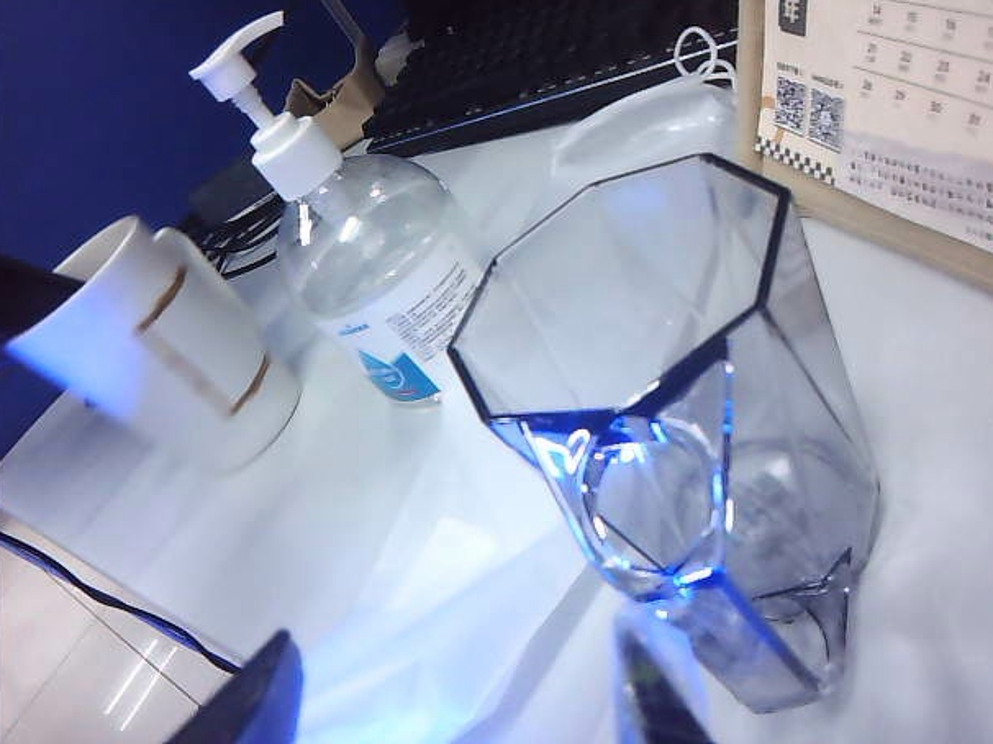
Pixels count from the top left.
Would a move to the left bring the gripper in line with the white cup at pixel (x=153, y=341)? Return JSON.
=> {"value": true}
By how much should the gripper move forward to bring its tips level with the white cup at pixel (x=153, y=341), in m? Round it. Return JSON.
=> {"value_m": 0.23}
